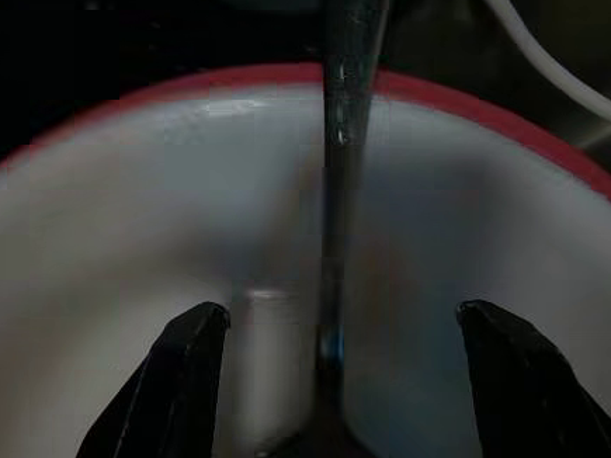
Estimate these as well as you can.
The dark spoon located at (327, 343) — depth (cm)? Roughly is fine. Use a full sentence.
The estimated depth of the dark spoon located at (327, 343) from the camera is 12 cm.
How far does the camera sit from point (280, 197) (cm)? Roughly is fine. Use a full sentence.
The z-distance from the camera to point (280, 197) is 12 cm.
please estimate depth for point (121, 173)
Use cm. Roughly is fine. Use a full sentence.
Measured from the camera, point (121, 173) is 11 cm away.
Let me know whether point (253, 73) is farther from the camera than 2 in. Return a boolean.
True
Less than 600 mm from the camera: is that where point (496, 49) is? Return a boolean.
True
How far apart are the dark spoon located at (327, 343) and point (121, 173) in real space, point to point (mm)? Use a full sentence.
The segment joining the dark spoon located at (327, 343) and point (121, 173) has a length of 55 mm.
